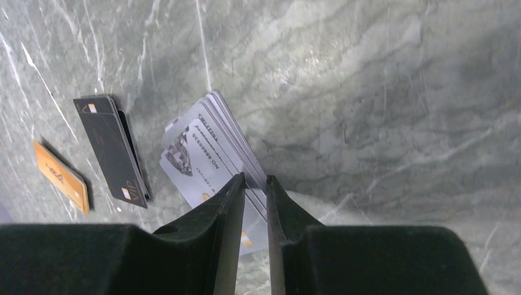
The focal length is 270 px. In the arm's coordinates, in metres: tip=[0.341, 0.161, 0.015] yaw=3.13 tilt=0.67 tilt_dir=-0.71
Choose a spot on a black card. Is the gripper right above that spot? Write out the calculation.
Black card: pixel (96, 109)
Where the gripper would land: (260, 175)
Error right in the picture ≈ -0.144 m
Error up in the picture ≈ 0.017 m
Picture right, in the arm's axes = (cos(yaw), sin(yaw)) = (cos(3.13), sin(3.13)) = (-1.000, 0.012)
Picture up, in the arm's axes = (-sin(yaw), cos(yaw)) = (-0.012, -1.000)
Move = error right * picture right + error up * picture up = -0.144 * (-1.000, 0.012) + 0.017 * (-0.012, -1.000) = (0.144, -0.019) m
New position = tip + move = (0.341, 0.161) + (0.144, -0.019) = (0.485, 0.142) m
Length of the move = sqrt(0.144^2 + (-0.019)^2) = 0.145 m
Lined up (within 0.02 m)? 0.145 >= 0.02, so no
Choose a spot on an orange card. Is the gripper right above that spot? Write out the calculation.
Orange card: pixel (62, 176)
Where the gripper would land: (260, 175)
Error right in the picture ≈ -0.260 m
Error up in the picture ≈ -0.081 m
Picture right, in the arm's axes = (cos(yaw), sin(yaw)) = (cos(3.13), sin(3.13)) = (-1.000, 0.012)
Picture up, in the arm's axes = (-sin(yaw), cos(yaw)) = (-0.012, -1.000)
Move = error right * picture right + error up * picture up = -0.260 * (-1.000, 0.012) + (-0.081) * (-0.012, -1.000) = (0.261, 0.078) m
New position = tip + move = (0.341, 0.161) + (0.261, 0.078) = (0.602, 0.239) m
Length of the move = sqrt(0.261^2 + 0.078^2) = 0.272 m
Lined up (within 0.02 m)? 0.272 >= 0.02, so no
